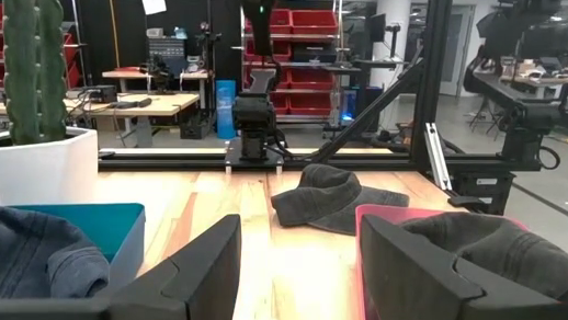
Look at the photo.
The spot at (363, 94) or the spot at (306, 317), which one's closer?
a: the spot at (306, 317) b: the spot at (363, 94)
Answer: a
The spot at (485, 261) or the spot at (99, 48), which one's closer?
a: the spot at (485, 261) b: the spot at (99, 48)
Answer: a
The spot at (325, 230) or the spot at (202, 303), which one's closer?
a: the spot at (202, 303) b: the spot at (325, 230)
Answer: a
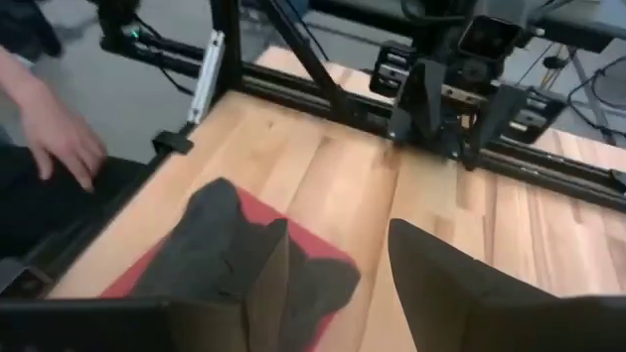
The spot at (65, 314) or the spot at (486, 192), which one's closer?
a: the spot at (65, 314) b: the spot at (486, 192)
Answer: a
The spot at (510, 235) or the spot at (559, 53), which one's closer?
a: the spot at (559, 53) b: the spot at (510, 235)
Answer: b
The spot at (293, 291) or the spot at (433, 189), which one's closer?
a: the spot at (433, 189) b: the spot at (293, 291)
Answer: b
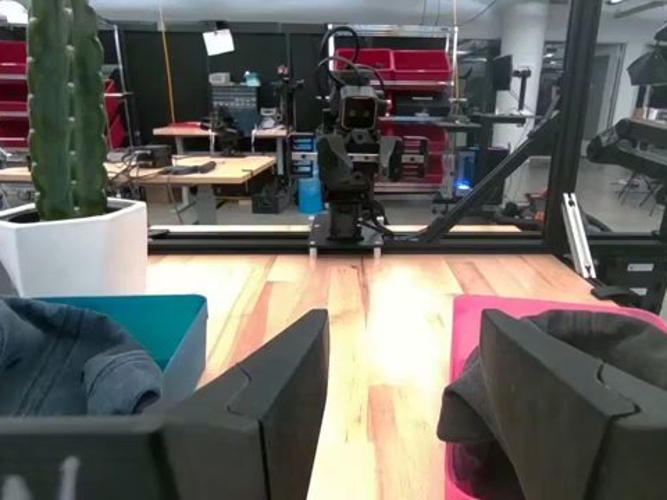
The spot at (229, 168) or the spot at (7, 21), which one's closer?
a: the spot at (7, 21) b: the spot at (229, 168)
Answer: b
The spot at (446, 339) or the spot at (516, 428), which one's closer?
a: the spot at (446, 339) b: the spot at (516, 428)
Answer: b
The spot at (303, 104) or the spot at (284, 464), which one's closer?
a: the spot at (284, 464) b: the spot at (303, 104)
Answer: a
